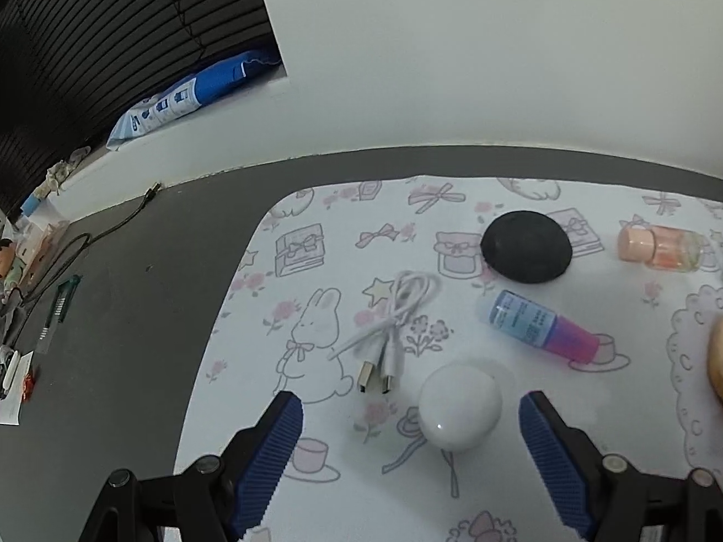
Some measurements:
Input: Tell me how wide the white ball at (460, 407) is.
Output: The white ball at (460, 407): about 3.3 centimetres.
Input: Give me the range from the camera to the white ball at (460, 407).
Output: Its depth is about 12.5 centimetres.
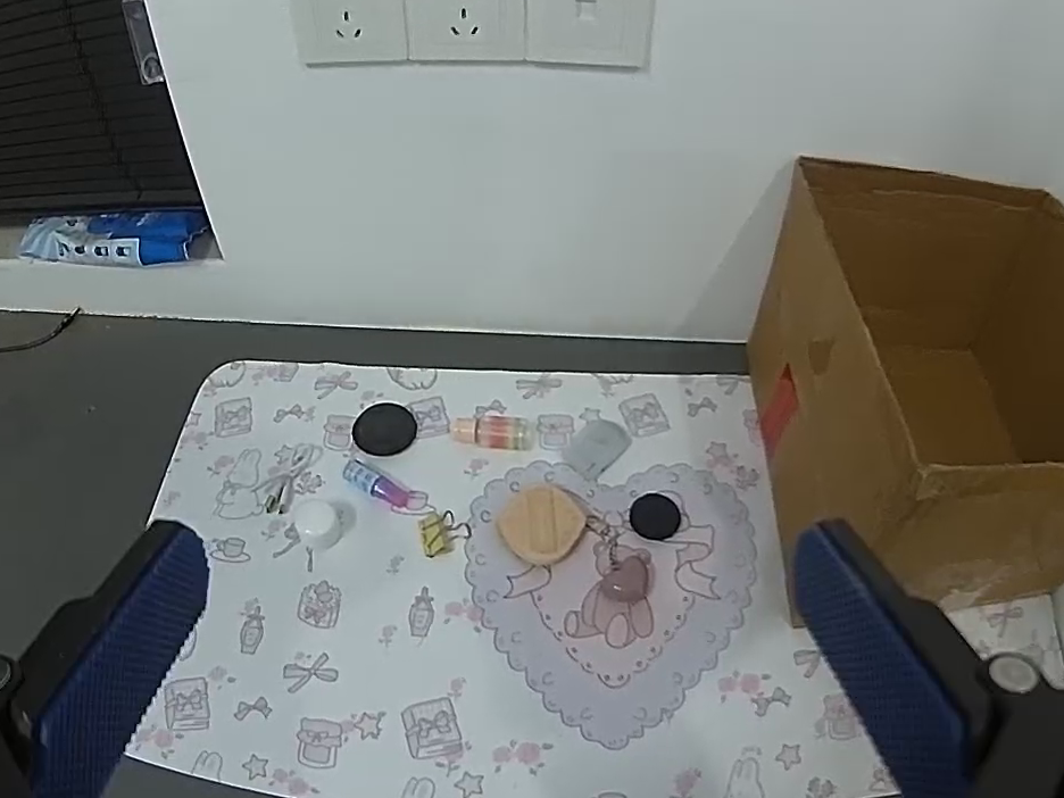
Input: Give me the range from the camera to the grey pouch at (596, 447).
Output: Its depth is about 56.4 centimetres.
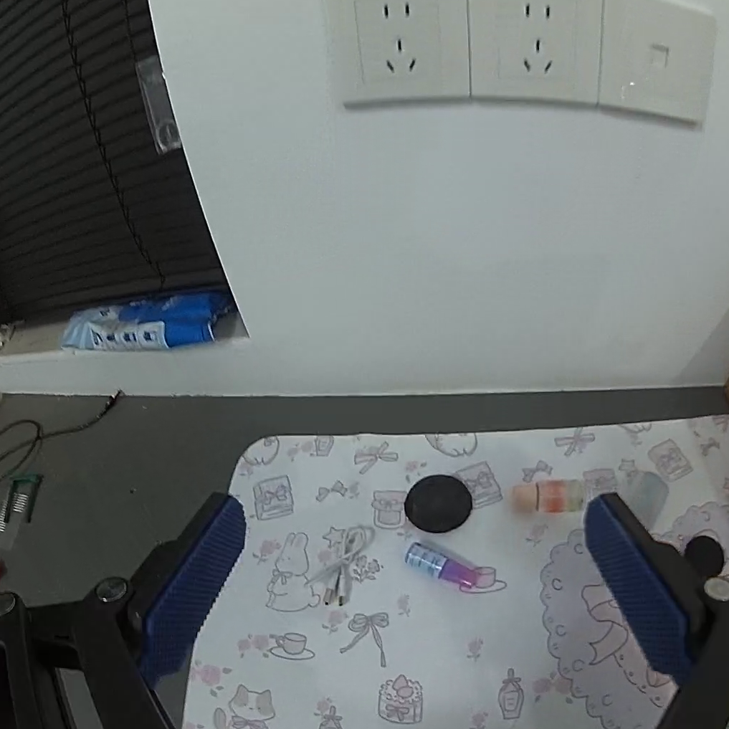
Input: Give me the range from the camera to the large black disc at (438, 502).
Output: Its depth is about 34.5 centimetres.
